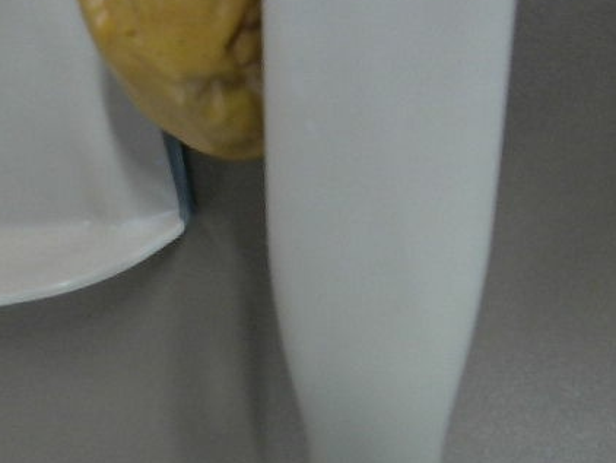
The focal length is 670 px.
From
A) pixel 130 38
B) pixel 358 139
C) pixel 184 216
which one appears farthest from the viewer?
pixel 184 216

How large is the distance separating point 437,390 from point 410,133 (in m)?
0.045

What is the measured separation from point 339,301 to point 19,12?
0.129 metres

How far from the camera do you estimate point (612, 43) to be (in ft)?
0.593

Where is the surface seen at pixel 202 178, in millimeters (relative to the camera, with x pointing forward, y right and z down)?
(194, -30, -15)

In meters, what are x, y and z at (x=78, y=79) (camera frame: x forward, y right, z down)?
(0.184, -0.063, -0.041)

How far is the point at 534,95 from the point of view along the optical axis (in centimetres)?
18.5

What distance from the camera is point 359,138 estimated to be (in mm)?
104

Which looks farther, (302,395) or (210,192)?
(210,192)

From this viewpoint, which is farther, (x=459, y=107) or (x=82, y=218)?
(x=82, y=218)

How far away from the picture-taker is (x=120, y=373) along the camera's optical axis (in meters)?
0.209

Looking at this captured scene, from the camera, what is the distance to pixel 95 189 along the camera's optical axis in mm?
192

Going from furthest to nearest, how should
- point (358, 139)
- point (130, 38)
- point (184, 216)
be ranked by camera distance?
point (184, 216), point (130, 38), point (358, 139)

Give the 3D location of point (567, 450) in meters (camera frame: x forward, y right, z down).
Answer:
(0.208, 0.080, 0.067)

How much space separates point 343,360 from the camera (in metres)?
0.114

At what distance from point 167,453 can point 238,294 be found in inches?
2.31

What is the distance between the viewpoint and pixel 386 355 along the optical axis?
0.113 metres

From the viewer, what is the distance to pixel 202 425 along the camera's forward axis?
0.212 meters

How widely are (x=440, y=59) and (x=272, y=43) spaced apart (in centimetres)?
2.7

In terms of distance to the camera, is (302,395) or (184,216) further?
(184,216)

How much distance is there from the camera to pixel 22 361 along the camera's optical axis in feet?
0.689

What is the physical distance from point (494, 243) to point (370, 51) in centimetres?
10.9
